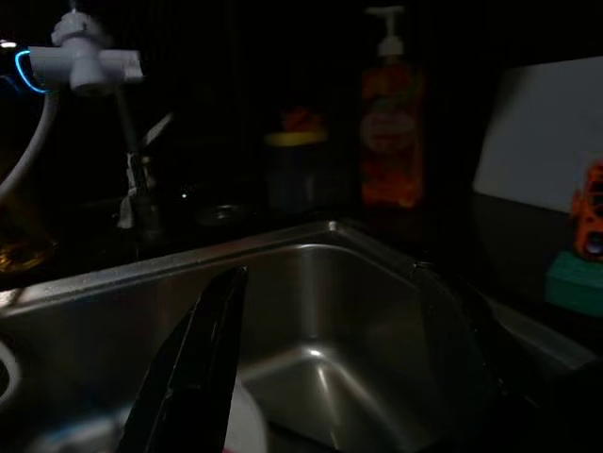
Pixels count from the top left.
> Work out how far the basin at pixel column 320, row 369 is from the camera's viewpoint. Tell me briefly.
About 540 mm from the camera.
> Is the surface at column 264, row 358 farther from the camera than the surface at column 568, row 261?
Yes
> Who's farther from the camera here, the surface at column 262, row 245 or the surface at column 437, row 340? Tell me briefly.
The surface at column 262, row 245.
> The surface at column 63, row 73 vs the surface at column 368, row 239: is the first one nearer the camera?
Yes
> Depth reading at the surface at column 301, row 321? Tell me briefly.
563 mm.
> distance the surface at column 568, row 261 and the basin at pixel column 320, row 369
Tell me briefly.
Just about 344 mm.
